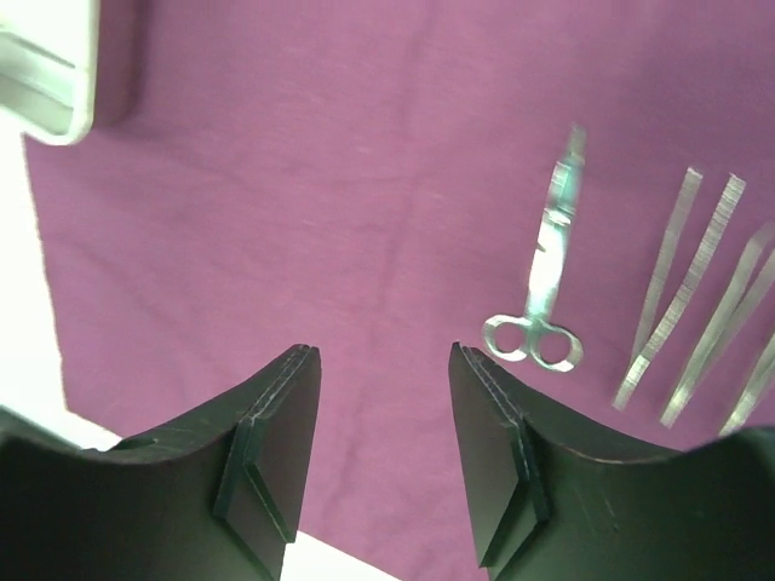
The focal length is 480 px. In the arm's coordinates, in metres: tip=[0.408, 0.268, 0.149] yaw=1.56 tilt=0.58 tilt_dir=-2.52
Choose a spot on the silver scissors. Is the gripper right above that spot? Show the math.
Silver scissors: pixel (534, 323)
Where the gripper would land: (467, 233)
Offset right in the picture ≈ 0.043 m
Offset up in the picture ≈ -0.049 m
Picture right, in the arm's axes = (cos(yaw), sin(yaw)) = (cos(1.56), sin(1.56)) = (0.011, 1.000)
Picture up, in the arm's axes = (-sin(yaw), cos(yaw)) = (-1.000, 0.011)
Move = offset right * picture right + offset up * picture up = 0.043 * (0.011, 1.000) + (-0.049) * (-1.000, 0.011) = (0.049, 0.042) m
Goal = tip + move = (0.408, 0.268) + (0.049, 0.042) = (0.457, 0.310) m
Length of the move = sqrt(0.049^2 + 0.042^2) = 0.065 m
Lined up (within 0.02 m)? 0.065 >= 0.02, so no
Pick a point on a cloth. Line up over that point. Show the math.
Cloth: pixel (323, 178)
Where the gripper would land: (467, 233)
Offset right in the picture ≈ -0.088 m
Offset up in the picture ≈ 0.023 m
Picture right, in the arm's axes = (cos(yaw), sin(yaw)) = (cos(1.56), sin(1.56)) = (0.011, 1.000)
Picture up, in the arm's axes = (-sin(yaw), cos(yaw)) = (-1.000, 0.011)
Move = offset right * picture right + offset up * picture up = -0.088 * (0.011, 1.000) + 0.023 * (-1.000, 0.011) = (-0.024, -0.088) m
Goal = tip + move = (0.408, 0.268) + (-0.024, -0.088) = (0.384, 0.180) m
Length of the move = sqrt((-0.024)^2 + (-0.088)^2) = 0.091 m
Lined up before the move (within 0.02 m)? 0.091 >= 0.02, so no
